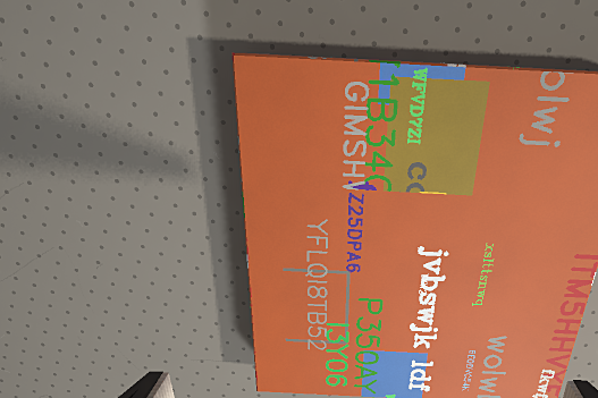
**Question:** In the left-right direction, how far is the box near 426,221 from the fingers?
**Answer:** Right: 25mm.

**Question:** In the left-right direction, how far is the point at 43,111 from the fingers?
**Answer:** Left: 149mm.

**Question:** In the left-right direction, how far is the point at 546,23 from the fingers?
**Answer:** Right: 72mm.

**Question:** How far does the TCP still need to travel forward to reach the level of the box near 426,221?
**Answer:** Roughly 99mm.

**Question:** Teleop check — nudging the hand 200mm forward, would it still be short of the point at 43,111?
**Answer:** No.

